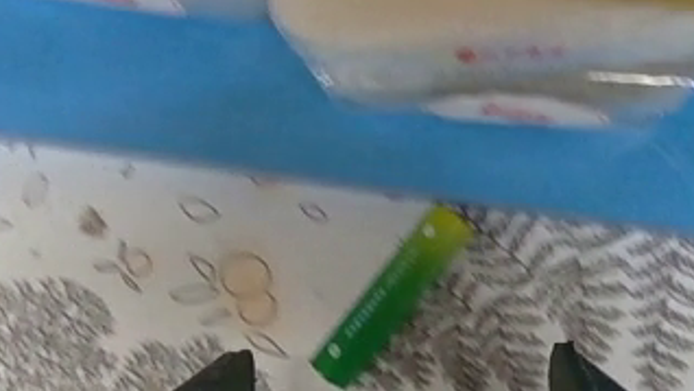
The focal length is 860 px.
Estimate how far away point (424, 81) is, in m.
0.14
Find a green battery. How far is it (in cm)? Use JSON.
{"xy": [380, 311], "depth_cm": 17.9}
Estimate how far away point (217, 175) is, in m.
0.19
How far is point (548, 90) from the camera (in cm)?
14.4
